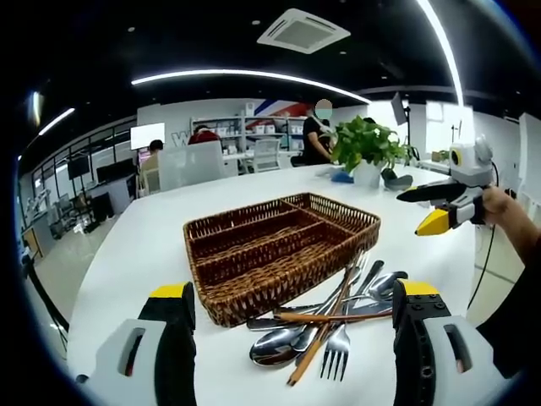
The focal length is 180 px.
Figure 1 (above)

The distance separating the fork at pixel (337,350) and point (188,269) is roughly 27.5 centimetres.
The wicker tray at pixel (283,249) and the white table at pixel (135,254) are 35.4 centimetres apart.
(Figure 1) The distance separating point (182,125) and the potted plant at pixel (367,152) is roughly 501.4 centimetres.
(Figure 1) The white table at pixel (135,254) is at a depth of 30.3 centimetres.
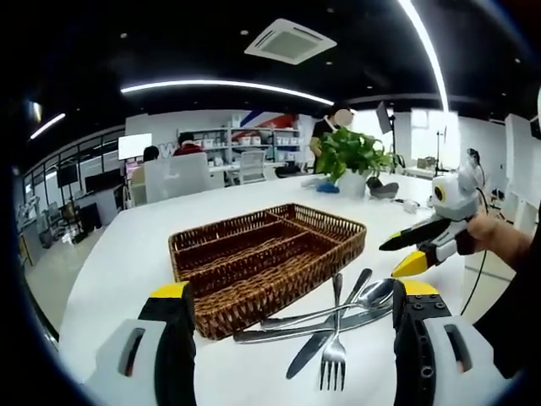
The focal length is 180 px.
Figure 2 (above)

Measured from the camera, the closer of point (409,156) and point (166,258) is point (166,258).
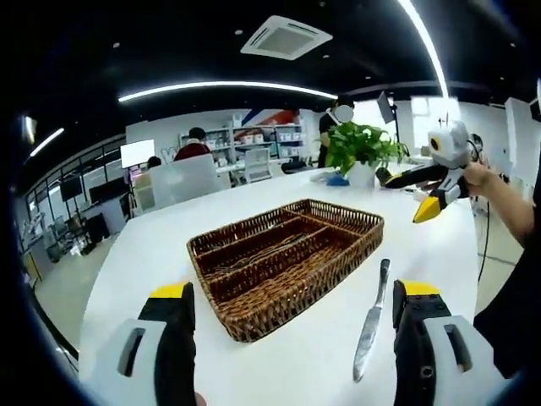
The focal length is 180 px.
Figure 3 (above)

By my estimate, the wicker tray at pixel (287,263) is 29.6 centimetres from the camera.
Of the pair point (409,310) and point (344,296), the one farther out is point (344,296).
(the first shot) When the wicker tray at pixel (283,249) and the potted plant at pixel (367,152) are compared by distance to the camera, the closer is the wicker tray.
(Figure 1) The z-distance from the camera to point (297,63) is 284.8 centimetres.
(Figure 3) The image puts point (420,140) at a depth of 304.2 centimetres.
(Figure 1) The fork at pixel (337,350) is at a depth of 14.2 centimetres.
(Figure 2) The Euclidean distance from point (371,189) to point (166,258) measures 80.6 centimetres.
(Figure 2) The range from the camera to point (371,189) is 74.8 centimetres.
